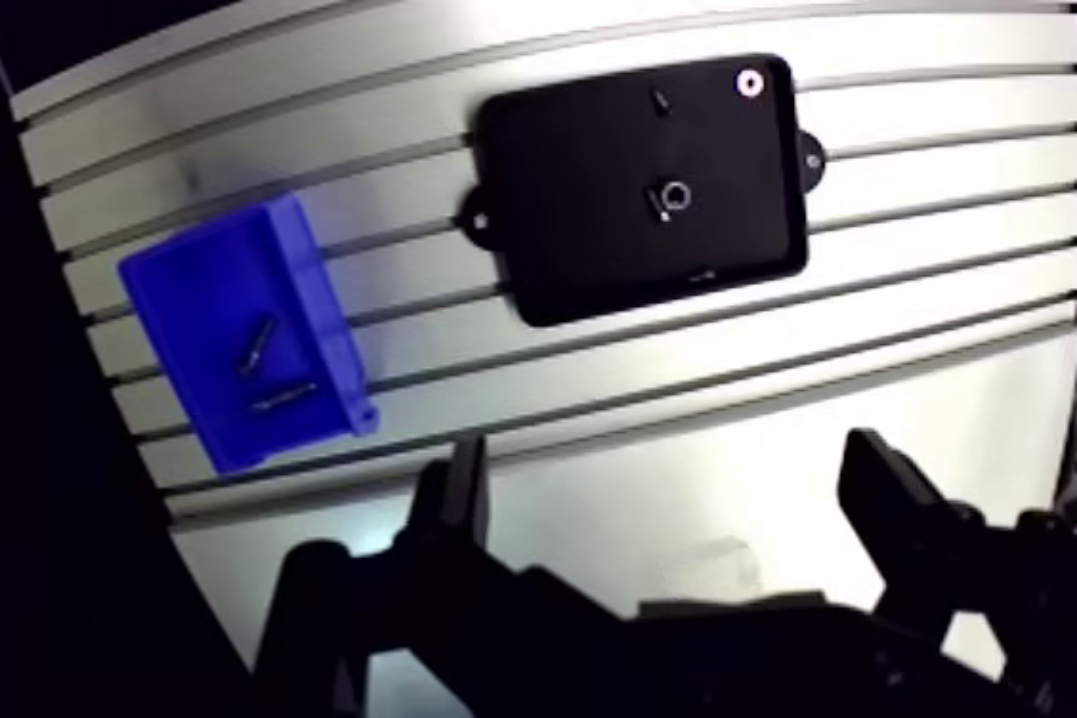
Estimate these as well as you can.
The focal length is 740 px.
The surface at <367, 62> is 0.0 in above the tabletop.
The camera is 18.0 in above the tabletop.
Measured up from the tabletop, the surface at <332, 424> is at 1.2 in.
